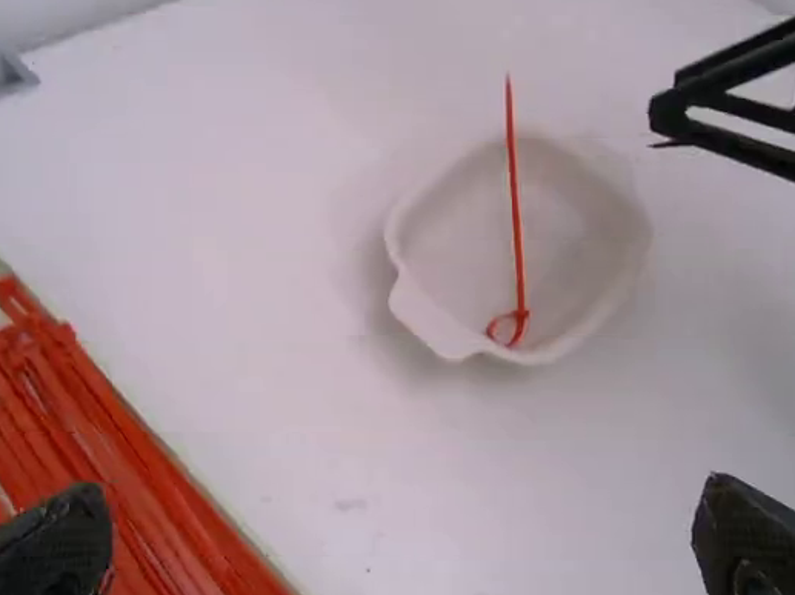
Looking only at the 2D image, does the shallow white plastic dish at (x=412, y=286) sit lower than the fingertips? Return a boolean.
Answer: False.
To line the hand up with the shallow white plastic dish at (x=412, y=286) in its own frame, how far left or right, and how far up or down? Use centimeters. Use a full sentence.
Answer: The sideways and vertical offset from the gripper's axis to the shallow white plastic dish at (x=412, y=286) is 1 centimeter to the right and 8 centimeters down.
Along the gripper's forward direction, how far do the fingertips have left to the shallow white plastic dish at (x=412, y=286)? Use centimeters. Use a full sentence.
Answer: Projected onto the approach axis, the distance from the fingertips to the shallow white plastic dish at (x=412, y=286) comes to 24 centimeters.
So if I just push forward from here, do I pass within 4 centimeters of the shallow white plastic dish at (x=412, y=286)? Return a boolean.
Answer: false
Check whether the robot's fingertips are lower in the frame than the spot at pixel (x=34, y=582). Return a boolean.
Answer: False.
